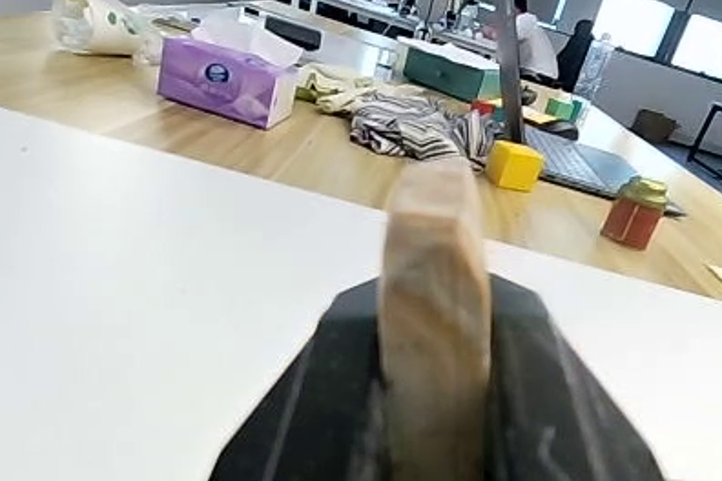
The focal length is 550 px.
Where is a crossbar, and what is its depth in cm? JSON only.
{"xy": [436, 303], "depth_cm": 5.9}
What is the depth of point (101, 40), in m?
0.643
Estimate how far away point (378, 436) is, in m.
0.061
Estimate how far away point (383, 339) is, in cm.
6.4
